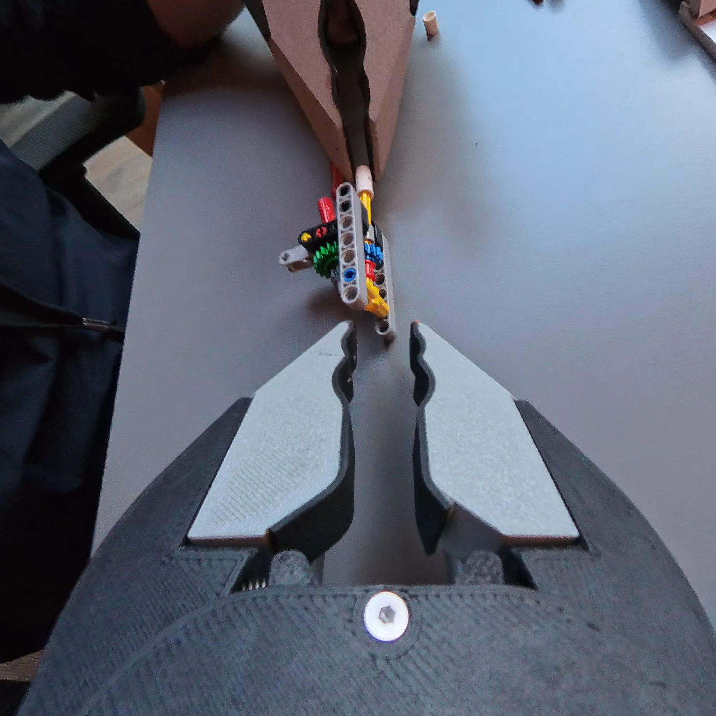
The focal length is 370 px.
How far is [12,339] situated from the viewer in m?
0.264

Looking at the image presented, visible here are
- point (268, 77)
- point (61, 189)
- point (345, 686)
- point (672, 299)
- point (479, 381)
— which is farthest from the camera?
point (61, 189)

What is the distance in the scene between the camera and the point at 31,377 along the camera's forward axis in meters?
0.264

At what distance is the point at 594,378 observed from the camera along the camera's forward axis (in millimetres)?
127

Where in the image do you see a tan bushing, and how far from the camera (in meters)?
(430,22), 0.210 meters

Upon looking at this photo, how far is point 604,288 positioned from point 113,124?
19.32 inches

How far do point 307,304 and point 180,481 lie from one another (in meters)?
0.131

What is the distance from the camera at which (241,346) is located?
20.7cm

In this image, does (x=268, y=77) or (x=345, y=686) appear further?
(x=268, y=77)

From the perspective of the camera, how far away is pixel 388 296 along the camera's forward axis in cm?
16.5

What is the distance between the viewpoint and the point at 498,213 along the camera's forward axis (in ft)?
0.536

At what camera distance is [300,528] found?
0.219 ft

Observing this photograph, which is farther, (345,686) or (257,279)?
(257,279)

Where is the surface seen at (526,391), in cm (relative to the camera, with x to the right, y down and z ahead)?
(6.5, 1.3, 13.6)

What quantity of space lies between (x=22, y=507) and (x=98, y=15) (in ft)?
1.160

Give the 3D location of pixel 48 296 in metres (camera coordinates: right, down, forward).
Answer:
(-0.217, -0.044, 0.281)

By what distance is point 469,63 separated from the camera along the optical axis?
198mm

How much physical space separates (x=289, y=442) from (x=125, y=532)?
3.2cm
